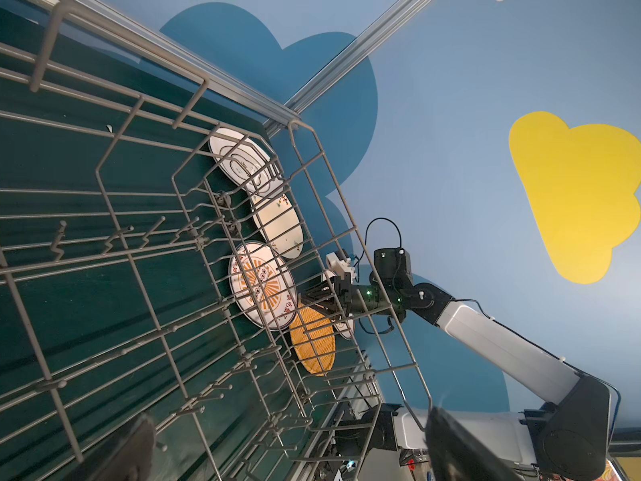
Depth to the spot at pixel (277, 128), please. Answer in meters. Just the number. 0.854
Estimate the distance between the camera and the spot at pixel (228, 432). Answer in meters. Just the number. 0.350
Depth of the spot at pixel (50, 221) from the viewer? Answer in meters. Just the number. 0.262
Work out how far the spot at pixel (436, 441) is from the camera's viewpoint. Answer in meters. Just the number. 0.082
By how much does the camera's distance to the spot at pixel (263, 322) exceed its distance to the spot at pixel (18, 442)? Answer in meters. Just the number. 0.250
What distance separates the spot at pixel (71, 205) from the camera? Answer in meters. Just the number. 0.286
I want to know how far the spot at pixel (71, 205) is from the spot at pixel (277, 128). Answer in meters. Just the number. 0.648
